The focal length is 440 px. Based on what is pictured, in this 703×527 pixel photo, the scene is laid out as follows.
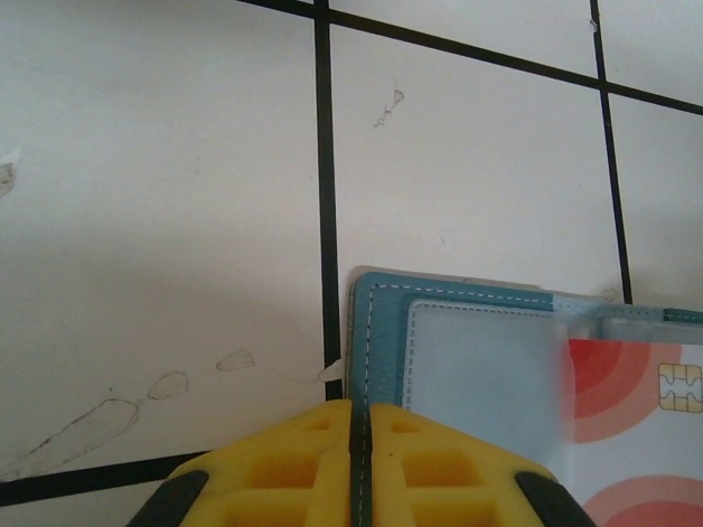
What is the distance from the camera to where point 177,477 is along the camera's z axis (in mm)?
63

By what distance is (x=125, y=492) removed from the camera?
78 millimetres

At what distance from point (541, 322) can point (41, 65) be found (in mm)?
124

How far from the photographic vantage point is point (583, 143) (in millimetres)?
139

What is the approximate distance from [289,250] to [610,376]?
0.09 meters

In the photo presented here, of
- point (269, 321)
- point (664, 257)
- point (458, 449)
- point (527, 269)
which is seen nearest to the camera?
point (458, 449)

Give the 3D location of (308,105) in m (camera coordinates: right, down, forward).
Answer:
(-0.010, -0.037, 0.103)

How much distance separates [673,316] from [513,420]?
7.0 centimetres

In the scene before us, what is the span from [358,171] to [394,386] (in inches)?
1.99

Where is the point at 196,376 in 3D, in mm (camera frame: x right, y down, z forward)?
(-30, 22, 86)

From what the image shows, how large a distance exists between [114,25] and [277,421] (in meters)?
0.09

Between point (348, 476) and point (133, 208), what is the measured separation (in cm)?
6.2

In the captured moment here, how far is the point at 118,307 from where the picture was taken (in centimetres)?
8.2

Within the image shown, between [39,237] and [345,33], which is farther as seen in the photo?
[345,33]

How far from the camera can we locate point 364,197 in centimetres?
10.5

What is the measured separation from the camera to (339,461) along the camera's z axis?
0.07 metres

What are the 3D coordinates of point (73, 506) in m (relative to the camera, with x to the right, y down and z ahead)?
(-0.048, 0.042, 0.075)

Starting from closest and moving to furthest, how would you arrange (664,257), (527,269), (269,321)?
1. (269,321)
2. (527,269)
3. (664,257)

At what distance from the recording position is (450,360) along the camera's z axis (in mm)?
104

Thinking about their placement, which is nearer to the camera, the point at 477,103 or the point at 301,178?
the point at 301,178

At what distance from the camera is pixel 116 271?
0.08 metres

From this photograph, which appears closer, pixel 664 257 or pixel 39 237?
pixel 39 237

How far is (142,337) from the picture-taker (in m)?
0.08
